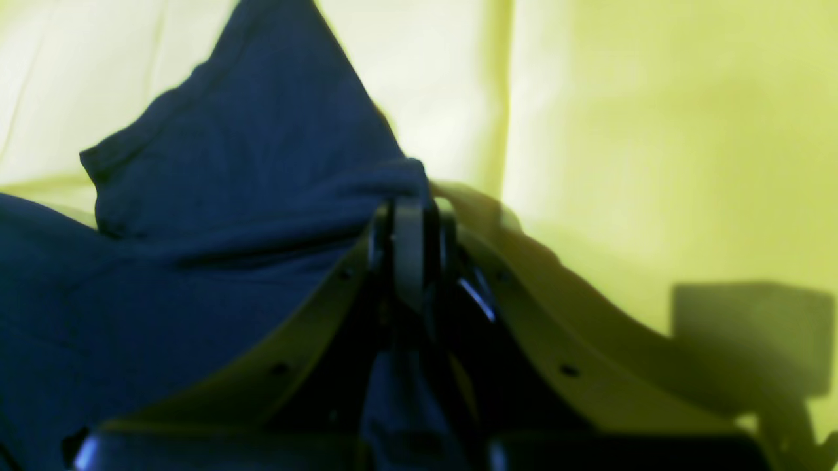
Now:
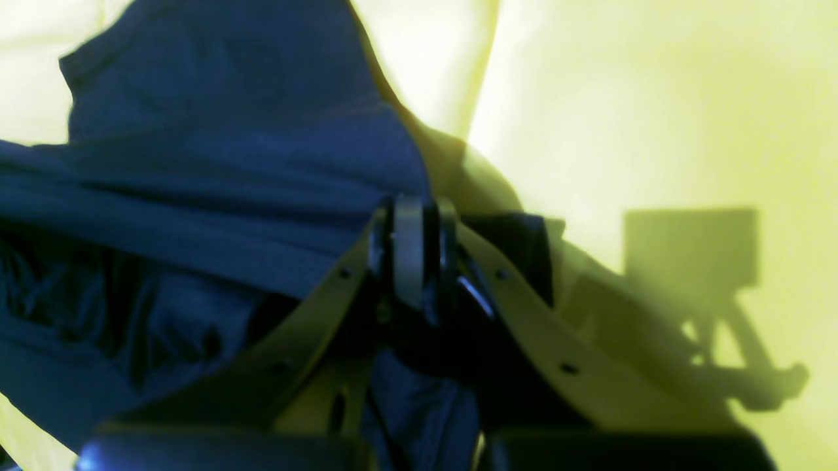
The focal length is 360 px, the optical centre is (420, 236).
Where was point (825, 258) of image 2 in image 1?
out of view
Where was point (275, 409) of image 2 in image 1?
on the gripper
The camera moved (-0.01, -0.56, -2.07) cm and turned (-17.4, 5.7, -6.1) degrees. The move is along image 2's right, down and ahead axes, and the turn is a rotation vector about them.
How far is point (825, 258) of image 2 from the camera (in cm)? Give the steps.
In image 1: out of view, so can't triangulate
Depth by eye: about 14.9 cm
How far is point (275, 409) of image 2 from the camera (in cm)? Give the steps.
In image 1: it moves with the camera, so can't triangulate
Depth by eye: about 4.8 cm
